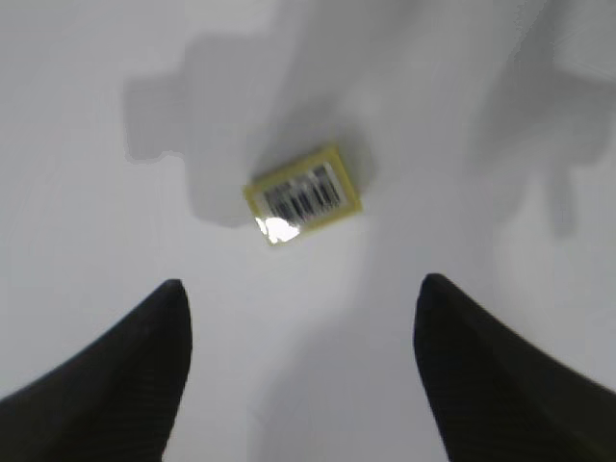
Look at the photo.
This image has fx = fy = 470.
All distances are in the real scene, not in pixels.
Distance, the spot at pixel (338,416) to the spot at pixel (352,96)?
0.115 metres
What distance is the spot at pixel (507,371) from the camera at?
0.078 metres
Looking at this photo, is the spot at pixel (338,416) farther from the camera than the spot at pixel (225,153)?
yes
